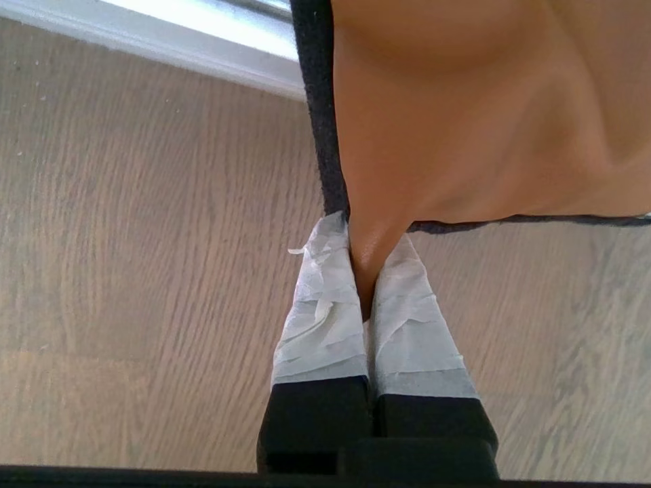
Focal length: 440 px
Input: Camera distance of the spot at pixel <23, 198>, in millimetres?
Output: Roughly 290 millimetres.
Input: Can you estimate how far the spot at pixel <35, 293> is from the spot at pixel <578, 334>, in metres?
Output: Roughly 0.475 metres in a straight line.
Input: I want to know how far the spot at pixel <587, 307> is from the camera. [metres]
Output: The depth is 0.436 metres.
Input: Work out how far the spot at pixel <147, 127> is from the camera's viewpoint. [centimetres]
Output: 30.1 centimetres, roughly.
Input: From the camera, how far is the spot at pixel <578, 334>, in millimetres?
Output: The spot at pixel <578, 334> sits about 441 millimetres away.
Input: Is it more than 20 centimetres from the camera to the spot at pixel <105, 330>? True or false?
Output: true
